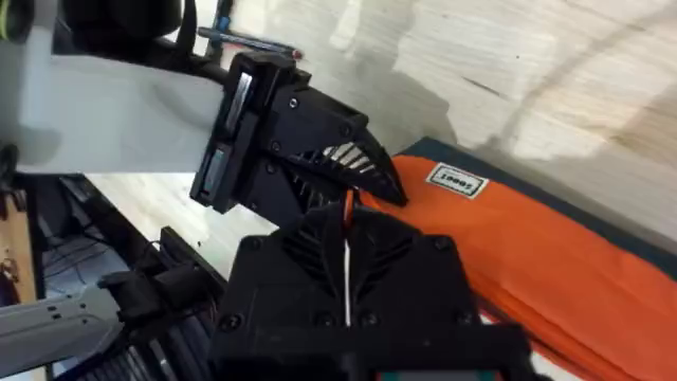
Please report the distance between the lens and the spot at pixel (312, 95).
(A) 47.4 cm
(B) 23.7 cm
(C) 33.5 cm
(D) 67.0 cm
(B)
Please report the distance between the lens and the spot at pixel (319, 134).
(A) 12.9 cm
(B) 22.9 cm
(B)
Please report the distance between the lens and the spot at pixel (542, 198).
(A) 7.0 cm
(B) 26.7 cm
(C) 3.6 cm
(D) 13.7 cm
(B)
